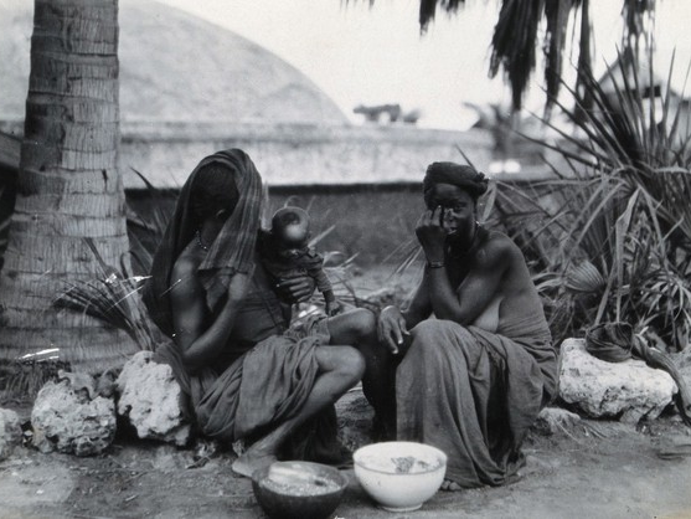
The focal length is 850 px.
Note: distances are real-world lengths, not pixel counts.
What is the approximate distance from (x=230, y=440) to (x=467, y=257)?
1.33 metres

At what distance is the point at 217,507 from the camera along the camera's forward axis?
3.34 metres

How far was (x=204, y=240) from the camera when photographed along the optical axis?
3708 millimetres

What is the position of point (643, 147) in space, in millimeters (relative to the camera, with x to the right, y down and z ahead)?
(1999, -754, 5733)

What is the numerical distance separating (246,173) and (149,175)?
499cm

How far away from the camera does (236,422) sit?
359cm

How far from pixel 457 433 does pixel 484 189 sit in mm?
1073

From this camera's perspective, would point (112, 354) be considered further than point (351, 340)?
Yes

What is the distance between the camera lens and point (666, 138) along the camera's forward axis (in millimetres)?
5837

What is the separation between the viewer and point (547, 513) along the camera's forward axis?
3398 millimetres

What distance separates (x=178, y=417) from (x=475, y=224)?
1590 millimetres

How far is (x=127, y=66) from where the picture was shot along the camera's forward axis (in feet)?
34.0

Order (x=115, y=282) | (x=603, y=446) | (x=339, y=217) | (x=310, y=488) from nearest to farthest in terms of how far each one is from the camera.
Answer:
(x=310, y=488), (x=603, y=446), (x=115, y=282), (x=339, y=217)

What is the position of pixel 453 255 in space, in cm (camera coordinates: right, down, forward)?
(50, -2, 396)

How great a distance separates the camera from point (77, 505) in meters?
3.34

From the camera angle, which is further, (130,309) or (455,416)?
(130,309)

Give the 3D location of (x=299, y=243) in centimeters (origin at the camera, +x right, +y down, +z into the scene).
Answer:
(-20, -7, 374)

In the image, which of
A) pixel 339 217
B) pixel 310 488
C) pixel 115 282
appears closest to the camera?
pixel 310 488

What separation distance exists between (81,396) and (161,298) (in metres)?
0.59

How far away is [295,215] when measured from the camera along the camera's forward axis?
3.72 m

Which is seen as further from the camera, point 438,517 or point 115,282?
point 115,282

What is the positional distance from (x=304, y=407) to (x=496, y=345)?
0.88m

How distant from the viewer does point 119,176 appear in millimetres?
5329
